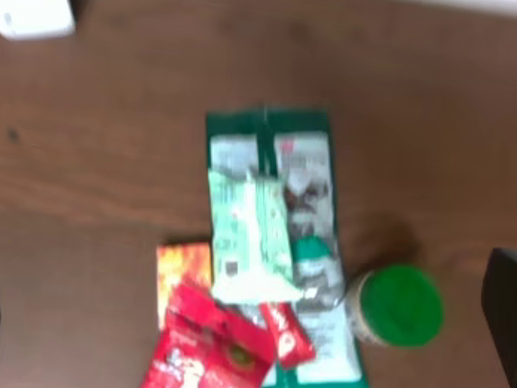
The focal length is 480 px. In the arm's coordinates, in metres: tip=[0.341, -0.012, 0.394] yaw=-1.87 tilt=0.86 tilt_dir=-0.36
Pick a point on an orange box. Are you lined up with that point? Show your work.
Orange box: pixel (183, 260)
Spot straight below the gripper: (197, 334)
Error right in the picture ≈ -0.016 m
Error up in the picture ≈ 0.065 m
Picture right, in the arm's axes = (cos(yaw), sin(yaw)) = (cos(-1.87), sin(-1.87)) = (-0.295, -0.956)
Picture up, in the arm's axes = (-sin(yaw), cos(yaw)) = (0.956, -0.295)
Move = error right · picture right + error up · picture up = -0.016 · (-0.295, -0.956) + 0.065 · (0.956, -0.295) = (0.067, -0.004) m
Goal = tip + move = (0.341, -0.012) + (0.067, -0.004) = (0.408, -0.016) m
Length of the move = √(0.067² + (-0.004)²) = 0.067 m
Lined up (within 0.02 m)? 0.067 ≥ 0.02, so no
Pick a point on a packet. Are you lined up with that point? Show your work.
Packet: pixel (253, 266)
Spot straight below the gripper: (197, 334)
Error right in the picture ≈ 0.050 m
Error up in the picture ≈ 0.058 m
Picture right, in the arm's axes = (cos(yaw), sin(yaw)) = (cos(-1.87), sin(-1.87)) = (-0.295, -0.956)
Picture up, in the arm's axes = (-sin(yaw), cos(yaw)) = (0.956, -0.295)
Move = error right · picture right + error up · picture up = 0.050 · (-0.295, -0.956) + 0.058 · (0.956, -0.295) = (0.041, -0.065) m
Goal = tip + move = (0.341, -0.012) + (0.041, -0.065) = (0.382, -0.077) m
Length of the move = √(0.041² + (-0.065)²) = 0.077 m
Lined up (within 0.02 m)? 0.077 ≥ 0.02, so no
